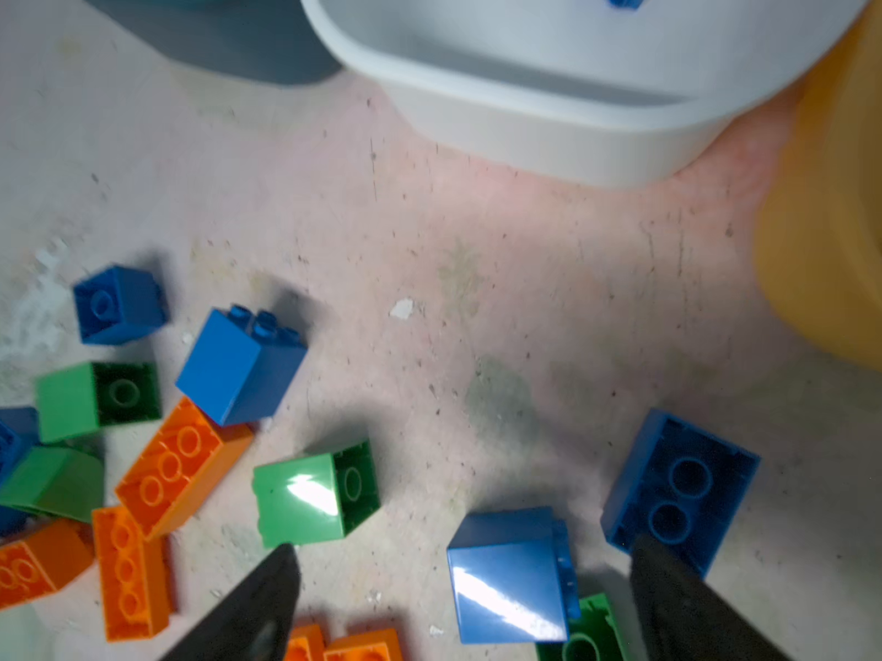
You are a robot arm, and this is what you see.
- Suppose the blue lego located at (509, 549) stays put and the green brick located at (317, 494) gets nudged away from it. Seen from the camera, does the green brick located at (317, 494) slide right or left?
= left
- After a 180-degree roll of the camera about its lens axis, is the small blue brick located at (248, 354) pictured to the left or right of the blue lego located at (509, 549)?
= right
